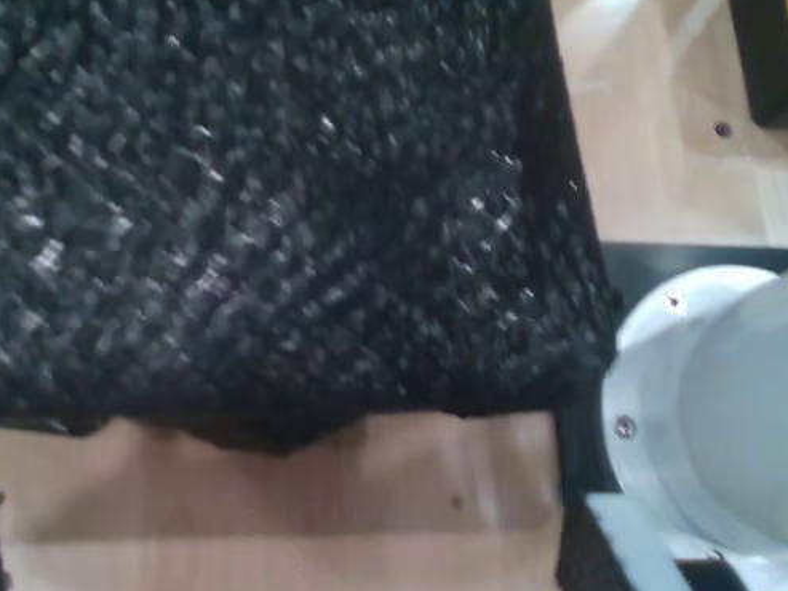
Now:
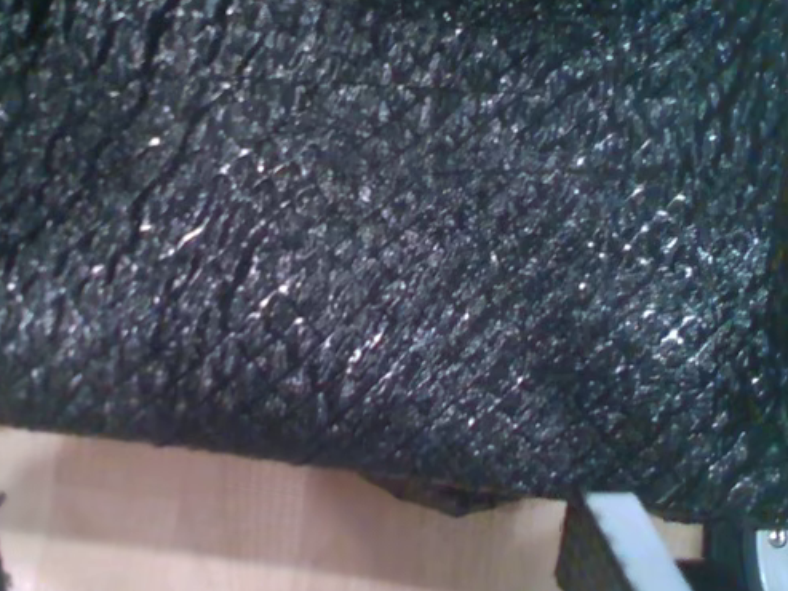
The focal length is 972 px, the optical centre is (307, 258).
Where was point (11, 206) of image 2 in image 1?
out of view
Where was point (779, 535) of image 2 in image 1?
[627, 430]
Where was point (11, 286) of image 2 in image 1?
out of view
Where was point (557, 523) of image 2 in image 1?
[406, 451]
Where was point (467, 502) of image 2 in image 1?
[284, 438]
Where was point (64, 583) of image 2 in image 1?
out of view
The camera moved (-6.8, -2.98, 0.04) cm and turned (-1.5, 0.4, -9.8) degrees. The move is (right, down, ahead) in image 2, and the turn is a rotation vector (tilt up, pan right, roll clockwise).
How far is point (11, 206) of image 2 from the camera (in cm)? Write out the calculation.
Same point in image 1: out of view, so can't triangulate
Estimated depth ≈ 24.1 cm
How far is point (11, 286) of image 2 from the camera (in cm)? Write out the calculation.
Same point in image 1: out of view, so can't triangulate
Estimated depth ≈ 23.7 cm
